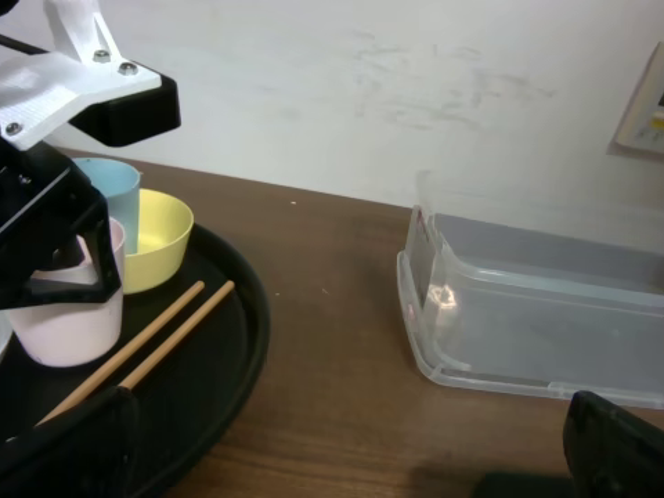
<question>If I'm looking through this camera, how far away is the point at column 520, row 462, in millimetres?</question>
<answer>288 millimetres</answer>
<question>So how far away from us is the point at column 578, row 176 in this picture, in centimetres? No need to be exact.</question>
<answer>59 centimetres</answer>
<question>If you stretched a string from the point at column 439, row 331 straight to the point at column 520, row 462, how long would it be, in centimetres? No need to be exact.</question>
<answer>10 centimetres</answer>
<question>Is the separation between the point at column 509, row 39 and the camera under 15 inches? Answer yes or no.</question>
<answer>no</answer>
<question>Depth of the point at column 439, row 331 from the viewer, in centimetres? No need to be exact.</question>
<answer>33 centimetres</answer>
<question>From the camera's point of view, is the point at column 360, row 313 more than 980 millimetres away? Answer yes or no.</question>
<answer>no</answer>
